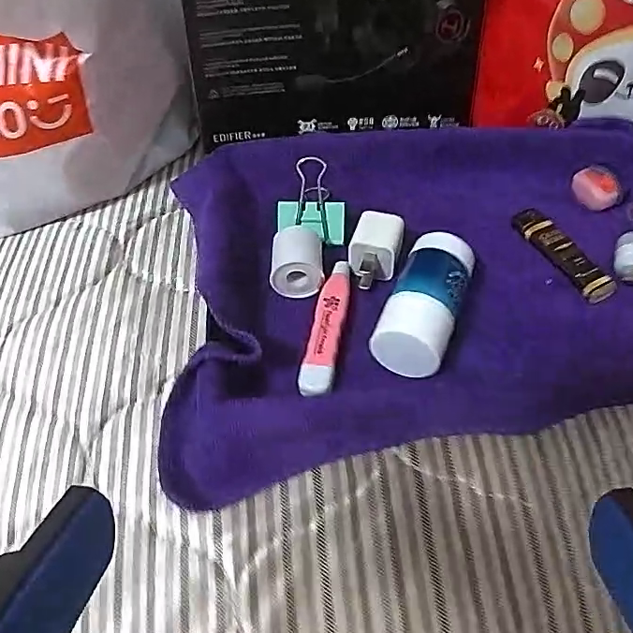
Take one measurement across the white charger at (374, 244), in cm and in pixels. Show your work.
Physical size ≈ 4.6 cm
Edge pixels: (366, 288), (382, 211)
Size in pixels = √((382 − 366)² + (288 − 211)²) = 79 px
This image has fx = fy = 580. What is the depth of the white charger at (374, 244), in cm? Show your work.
Distance = focal length × physical size ÷ size in pixels = 580 × 4.6 ÷ 79 = 33.8 cm
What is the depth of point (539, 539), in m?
0.24
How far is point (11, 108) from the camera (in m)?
0.28
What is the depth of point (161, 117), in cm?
38.0
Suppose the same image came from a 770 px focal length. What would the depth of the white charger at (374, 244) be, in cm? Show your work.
Distance = focal length × physical size ÷ size in pixels = 770 × 4.6 ÷ 79 = 44.8 cm
